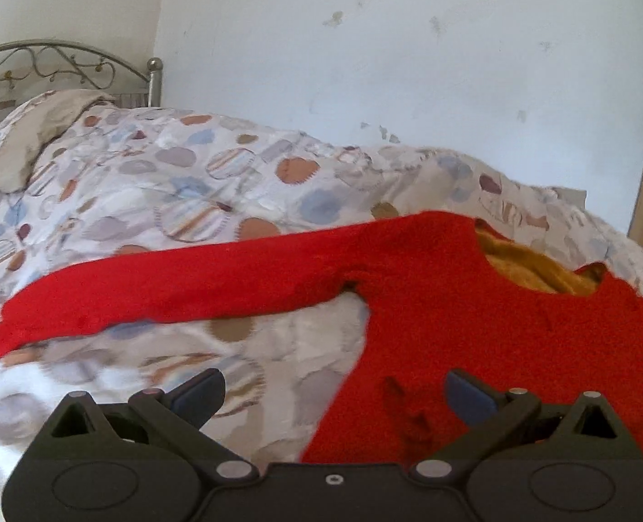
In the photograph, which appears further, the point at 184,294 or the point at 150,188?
the point at 150,188

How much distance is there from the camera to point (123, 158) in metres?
0.481

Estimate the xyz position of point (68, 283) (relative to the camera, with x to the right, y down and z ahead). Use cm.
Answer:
(-24.9, 1.6, 26.7)

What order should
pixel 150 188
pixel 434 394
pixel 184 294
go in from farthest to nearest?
pixel 150 188
pixel 184 294
pixel 434 394

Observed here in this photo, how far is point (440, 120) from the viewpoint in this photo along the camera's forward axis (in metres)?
1.187

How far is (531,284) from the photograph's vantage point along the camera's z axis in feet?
1.025

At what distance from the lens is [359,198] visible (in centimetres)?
44.9

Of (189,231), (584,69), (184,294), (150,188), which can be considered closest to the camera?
(184,294)

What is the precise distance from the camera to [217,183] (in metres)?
0.480

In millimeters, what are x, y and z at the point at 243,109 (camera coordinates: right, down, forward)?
(-357, -692, 1416)

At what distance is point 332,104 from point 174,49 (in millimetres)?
936

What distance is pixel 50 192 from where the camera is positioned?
1.549ft

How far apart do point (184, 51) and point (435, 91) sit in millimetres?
1221

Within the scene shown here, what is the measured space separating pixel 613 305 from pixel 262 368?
0.368m

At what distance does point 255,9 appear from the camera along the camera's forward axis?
1.215 m

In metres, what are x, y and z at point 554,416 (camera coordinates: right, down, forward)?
(0.068, 0.044, 0.074)

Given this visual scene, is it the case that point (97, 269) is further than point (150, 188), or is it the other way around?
point (150, 188)

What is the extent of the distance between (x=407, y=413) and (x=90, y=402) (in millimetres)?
163

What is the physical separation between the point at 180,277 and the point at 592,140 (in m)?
1.479

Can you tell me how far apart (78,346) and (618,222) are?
5.544 ft

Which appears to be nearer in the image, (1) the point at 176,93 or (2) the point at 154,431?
(2) the point at 154,431

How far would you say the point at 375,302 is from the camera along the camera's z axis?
28.1 centimetres

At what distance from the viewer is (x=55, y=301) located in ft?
0.809
